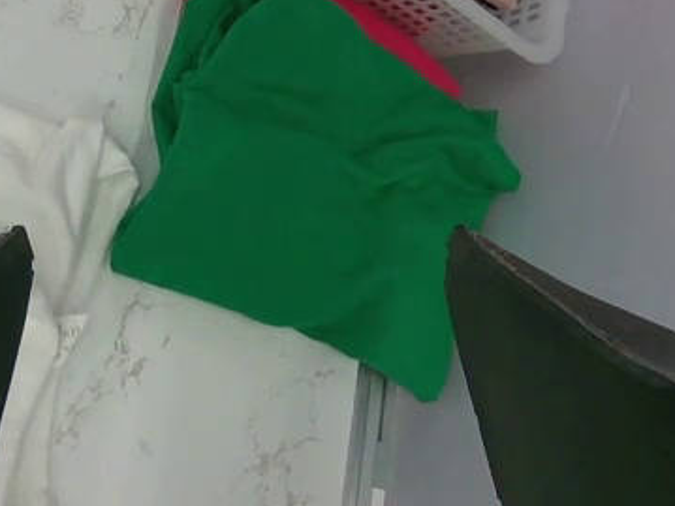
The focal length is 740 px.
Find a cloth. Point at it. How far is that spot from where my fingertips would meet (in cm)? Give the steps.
Where the fingertips would meet: at (234, 249), depth ≈ 14.9 cm
Cloth: at (320, 173), depth ≈ 41.9 cm
Forward = object depth - fingertip depth = 41.9 - 14.9 = 27.0 cm
Right of the fingertips ≈ 4.5 cm
Down from the fingertips ≈ -0.5 cm
Straight-line distance = √(forward² + right² + down²) = √(27.0² + 4.5² + (-0.5)²) = 27.4 cm
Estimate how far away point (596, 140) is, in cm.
46.8
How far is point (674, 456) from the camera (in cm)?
7.0
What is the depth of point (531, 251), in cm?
47.8
